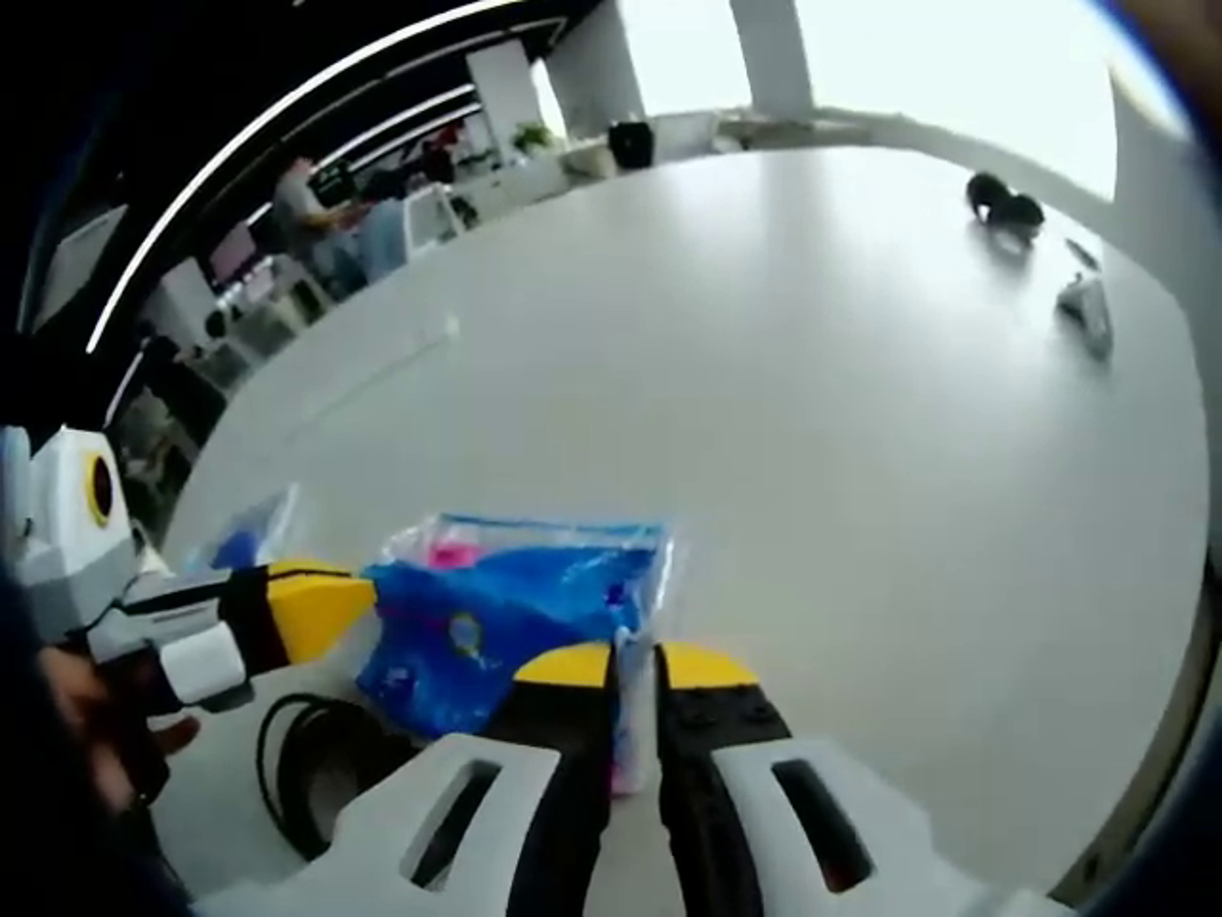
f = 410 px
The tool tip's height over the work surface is 19 millimeters.
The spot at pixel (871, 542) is 0 millimeters above the work surface.
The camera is 152 millimeters above the work surface.
